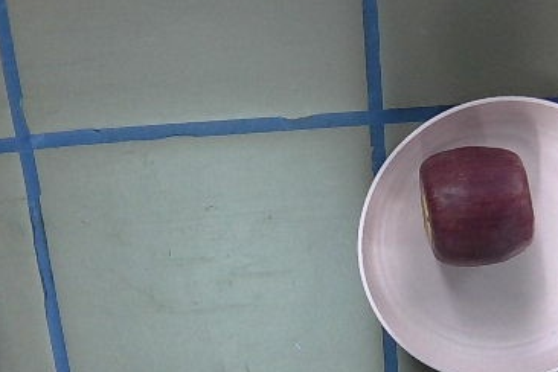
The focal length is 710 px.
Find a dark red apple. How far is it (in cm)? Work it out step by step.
Location: (477, 212)
Edge pixels: (469, 147), (485, 263)
Size in the image = sqrt((485 - 469)^2 + (263 - 147)^2) = 117 px
Actual size: about 7.1 cm
Depth = focal length * actual size / size in the image = 710 * 7.1 / 117 = 43.1 cm
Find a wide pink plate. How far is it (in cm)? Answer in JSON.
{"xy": [519, 319], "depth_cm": 51.0}
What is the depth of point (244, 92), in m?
0.476
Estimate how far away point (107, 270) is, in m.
0.503
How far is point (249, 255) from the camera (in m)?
0.502
